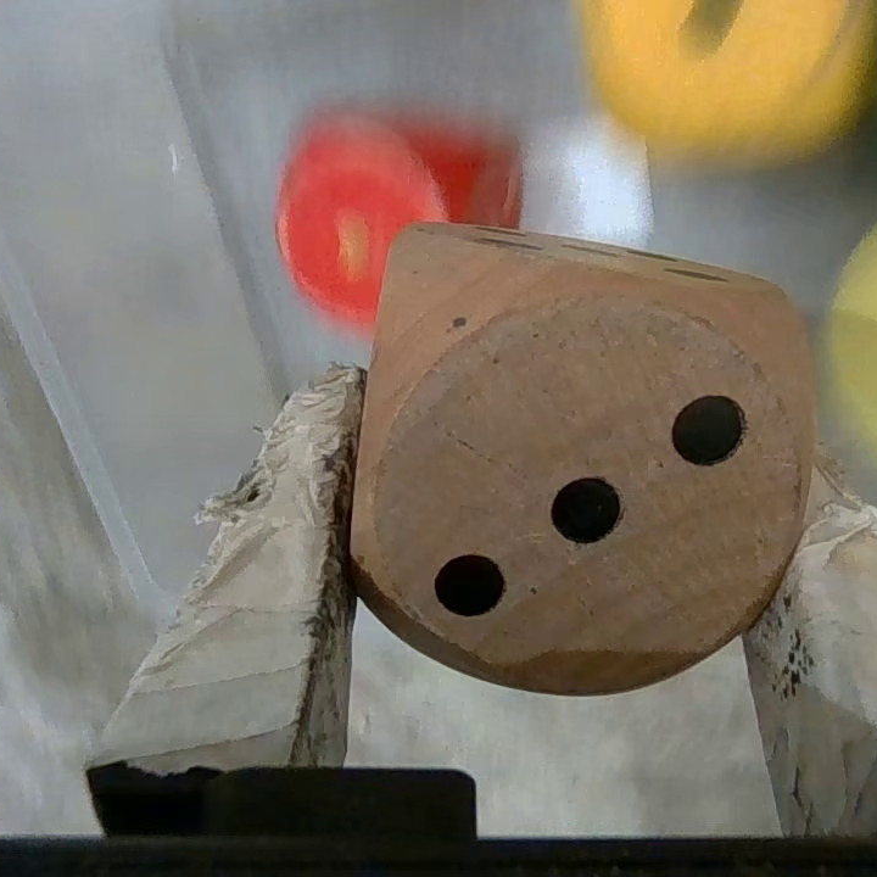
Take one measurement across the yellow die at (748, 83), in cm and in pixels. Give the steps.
Physical size ~ 5.0 cm
Edges: (593, 83), (871, 83)
Apparent size = 871 - 593 = 278 px
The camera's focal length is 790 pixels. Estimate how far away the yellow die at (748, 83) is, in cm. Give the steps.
Depth = focal length * physical size / apparent size = 790 * 5.0 / 278 = 14.2 cm
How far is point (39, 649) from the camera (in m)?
0.422
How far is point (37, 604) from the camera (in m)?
0.403
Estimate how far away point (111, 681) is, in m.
0.405
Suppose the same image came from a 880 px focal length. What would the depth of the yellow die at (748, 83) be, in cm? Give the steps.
Depth = focal length * physical size / apparent size = 880 * 5.0 / 278 = 15.8 cm
